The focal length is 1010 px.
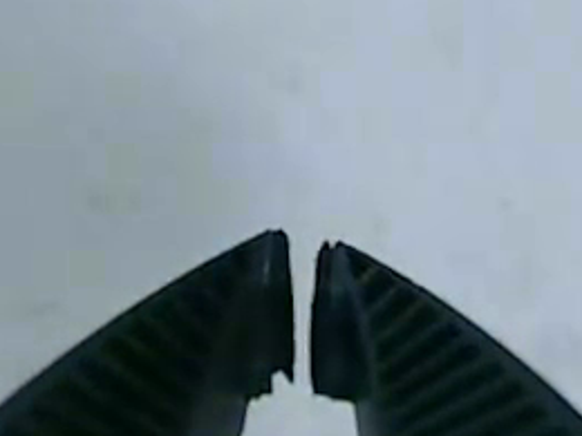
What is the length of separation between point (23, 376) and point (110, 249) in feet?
0.095

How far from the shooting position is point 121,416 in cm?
10.0

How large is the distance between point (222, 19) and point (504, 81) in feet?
0.178

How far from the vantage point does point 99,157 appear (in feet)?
0.638

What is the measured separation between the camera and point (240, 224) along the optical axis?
18.9 centimetres

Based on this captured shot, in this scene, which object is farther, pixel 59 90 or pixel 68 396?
pixel 59 90

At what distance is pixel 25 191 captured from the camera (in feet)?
0.648

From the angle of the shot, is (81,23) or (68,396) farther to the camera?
(81,23)

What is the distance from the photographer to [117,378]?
0.343 feet

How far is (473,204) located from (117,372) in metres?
0.092

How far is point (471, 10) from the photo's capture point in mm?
180

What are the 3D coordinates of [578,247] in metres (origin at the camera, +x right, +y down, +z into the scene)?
(0.051, 0.005, 0.177)

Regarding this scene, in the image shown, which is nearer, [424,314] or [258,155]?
[424,314]

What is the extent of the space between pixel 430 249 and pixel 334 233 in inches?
0.70

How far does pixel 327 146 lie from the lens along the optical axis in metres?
0.186

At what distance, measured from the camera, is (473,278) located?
0.181m

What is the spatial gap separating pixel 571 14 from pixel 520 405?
0.324 ft

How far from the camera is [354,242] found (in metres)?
0.185

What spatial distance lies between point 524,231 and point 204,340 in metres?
0.085

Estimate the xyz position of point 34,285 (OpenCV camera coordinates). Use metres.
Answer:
(-0.048, 0.012, 0.197)

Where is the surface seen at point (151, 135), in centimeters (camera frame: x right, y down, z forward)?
(-2.7, -1.6, 19.2)
